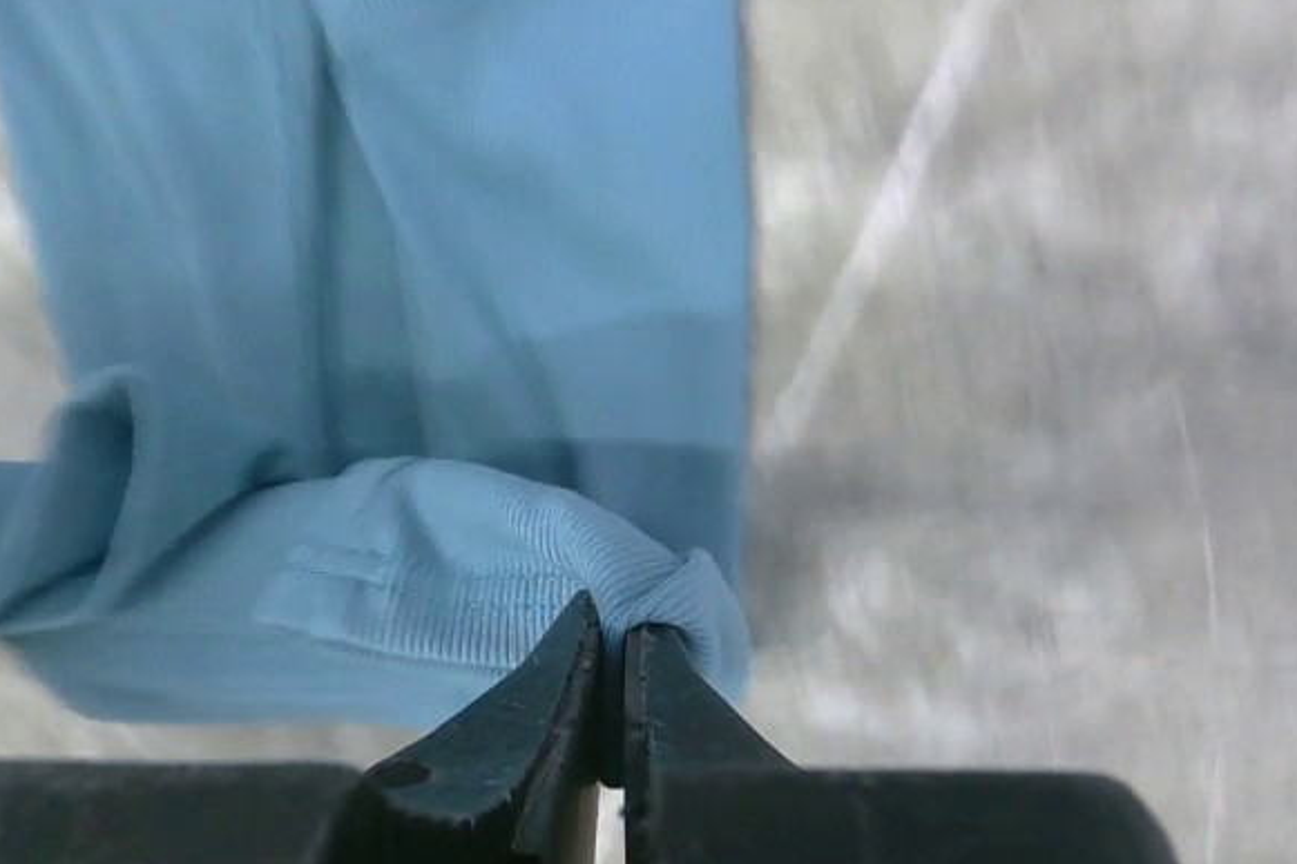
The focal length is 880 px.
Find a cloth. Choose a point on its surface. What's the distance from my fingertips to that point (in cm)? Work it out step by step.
Where the fingertips would meet: at (618, 614), depth ≈ 14.9 cm
Cloth: at (396, 240), depth ≈ 21.9 cm
Ahead = object depth − fingertip depth = 21.9 − 14.9 = 7.0 cm
Right of the fingertips ≈ -5.8 cm
Down from the fingertips ≈ -8.5 cm
Total distance = √(ahead² + right² + down²) = √(7.0² + (-5.8)² + (-8.5)²) = 12.4 cm
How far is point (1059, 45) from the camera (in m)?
0.195
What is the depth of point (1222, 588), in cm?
22.5
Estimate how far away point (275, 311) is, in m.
0.223
